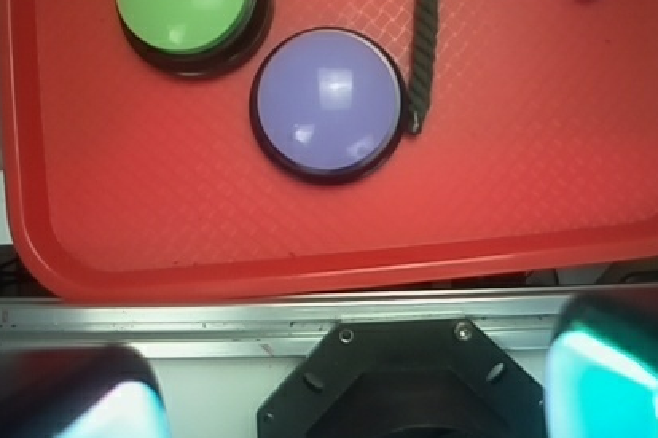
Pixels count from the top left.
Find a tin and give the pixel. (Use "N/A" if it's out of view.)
N/A

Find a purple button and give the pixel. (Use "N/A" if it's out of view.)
x=329, y=102

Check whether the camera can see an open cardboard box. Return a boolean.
False

